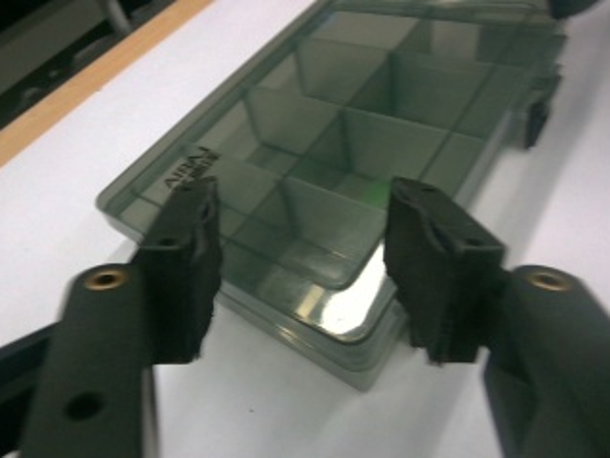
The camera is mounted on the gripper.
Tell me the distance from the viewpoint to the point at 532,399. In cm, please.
6.5

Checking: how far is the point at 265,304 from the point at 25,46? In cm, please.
171.5

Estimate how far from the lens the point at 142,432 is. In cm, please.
4.8

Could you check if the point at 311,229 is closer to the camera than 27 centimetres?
yes

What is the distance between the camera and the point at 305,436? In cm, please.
14.6

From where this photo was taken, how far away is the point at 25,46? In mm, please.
1381

